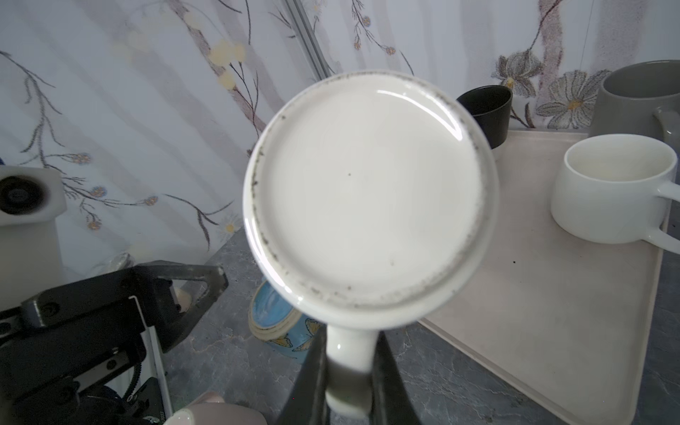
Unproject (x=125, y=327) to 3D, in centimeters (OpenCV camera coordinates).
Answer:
(-16.3, 8.4, 17.5)

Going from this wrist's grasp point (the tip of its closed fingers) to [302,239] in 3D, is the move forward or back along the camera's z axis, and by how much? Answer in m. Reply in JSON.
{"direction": "back", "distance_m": 0.025}

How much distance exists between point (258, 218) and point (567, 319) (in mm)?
332

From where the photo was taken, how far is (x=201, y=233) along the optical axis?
623 mm

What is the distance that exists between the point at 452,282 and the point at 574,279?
31.6cm

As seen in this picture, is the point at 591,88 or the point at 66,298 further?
the point at 591,88

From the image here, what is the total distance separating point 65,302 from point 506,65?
2.085ft

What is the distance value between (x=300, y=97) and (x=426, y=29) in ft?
1.790

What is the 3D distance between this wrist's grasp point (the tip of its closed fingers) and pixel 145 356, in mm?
186

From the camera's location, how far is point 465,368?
0.261 metres

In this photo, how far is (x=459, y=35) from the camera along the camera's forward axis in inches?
18.50

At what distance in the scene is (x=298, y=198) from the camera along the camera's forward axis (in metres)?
0.074

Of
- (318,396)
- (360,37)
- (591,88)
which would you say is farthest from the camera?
(360,37)

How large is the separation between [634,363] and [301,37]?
33.06 inches

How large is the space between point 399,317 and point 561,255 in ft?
1.120

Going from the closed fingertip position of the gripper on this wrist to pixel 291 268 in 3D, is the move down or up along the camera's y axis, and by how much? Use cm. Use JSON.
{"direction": "up", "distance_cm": 3.4}

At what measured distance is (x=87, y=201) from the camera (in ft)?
1.547

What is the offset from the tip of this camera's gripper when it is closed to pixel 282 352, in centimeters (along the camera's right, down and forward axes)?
(-7.5, 10.9, 18.1)

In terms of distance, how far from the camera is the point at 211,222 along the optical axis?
63.5cm

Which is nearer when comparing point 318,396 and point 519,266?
point 318,396

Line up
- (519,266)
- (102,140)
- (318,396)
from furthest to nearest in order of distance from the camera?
(102,140)
(519,266)
(318,396)

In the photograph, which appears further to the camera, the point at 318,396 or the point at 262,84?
the point at 262,84

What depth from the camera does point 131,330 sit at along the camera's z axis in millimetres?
177

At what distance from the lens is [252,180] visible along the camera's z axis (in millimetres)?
75

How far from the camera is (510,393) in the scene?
236 mm

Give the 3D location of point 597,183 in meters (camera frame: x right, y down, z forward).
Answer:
(0.252, -0.019, 0.244)

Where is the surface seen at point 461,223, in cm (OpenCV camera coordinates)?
(3.0, 0.5, 6.5)
